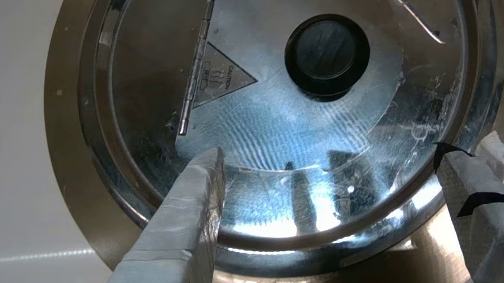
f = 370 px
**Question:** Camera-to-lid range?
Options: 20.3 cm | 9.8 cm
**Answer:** 20.3 cm

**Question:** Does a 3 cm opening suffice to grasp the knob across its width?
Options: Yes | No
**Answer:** No

